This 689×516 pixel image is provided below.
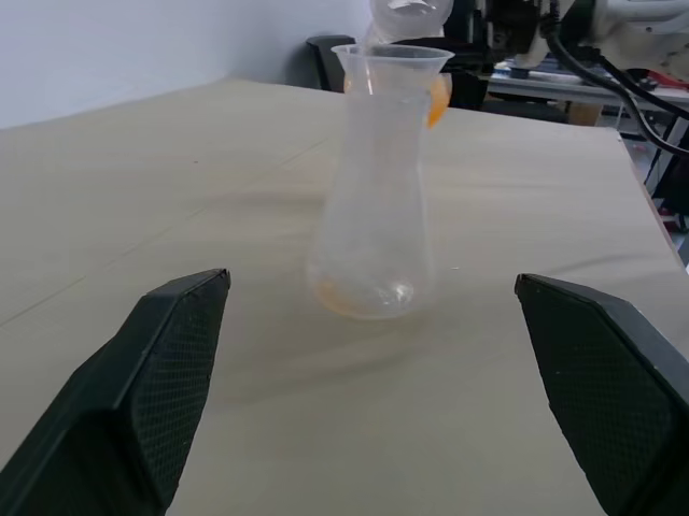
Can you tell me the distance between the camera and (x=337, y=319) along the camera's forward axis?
25.2 cm

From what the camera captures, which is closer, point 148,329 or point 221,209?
point 148,329

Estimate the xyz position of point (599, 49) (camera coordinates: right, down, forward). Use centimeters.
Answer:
(17.8, -14.8, 29.2)

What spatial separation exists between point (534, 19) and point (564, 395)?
0.878 ft

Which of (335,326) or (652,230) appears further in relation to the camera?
(652,230)

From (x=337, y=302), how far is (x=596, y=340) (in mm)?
199

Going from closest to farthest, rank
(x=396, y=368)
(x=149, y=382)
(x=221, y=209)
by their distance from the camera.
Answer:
(x=149, y=382) → (x=396, y=368) → (x=221, y=209)

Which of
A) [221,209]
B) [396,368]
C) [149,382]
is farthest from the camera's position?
[221,209]

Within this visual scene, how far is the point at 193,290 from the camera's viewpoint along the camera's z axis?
7.9cm

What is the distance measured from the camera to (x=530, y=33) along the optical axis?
26.8 centimetres

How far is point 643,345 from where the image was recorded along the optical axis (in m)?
0.064

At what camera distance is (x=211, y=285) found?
8.9 centimetres

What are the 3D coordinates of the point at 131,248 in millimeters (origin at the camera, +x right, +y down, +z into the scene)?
(-160, -8, 317)

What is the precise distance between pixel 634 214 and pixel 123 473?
1.671ft

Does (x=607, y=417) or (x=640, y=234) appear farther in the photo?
(x=640, y=234)

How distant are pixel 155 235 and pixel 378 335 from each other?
203 mm

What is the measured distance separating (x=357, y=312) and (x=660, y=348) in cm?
19.8

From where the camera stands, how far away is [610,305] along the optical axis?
0.072 m

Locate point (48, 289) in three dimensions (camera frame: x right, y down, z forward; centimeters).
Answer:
(-19.1, 1.9, 27.0)

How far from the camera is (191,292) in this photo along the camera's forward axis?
0.078 metres

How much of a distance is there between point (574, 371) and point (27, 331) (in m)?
0.275

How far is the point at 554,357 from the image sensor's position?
84 mm

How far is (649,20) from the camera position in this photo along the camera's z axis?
10.87 inches
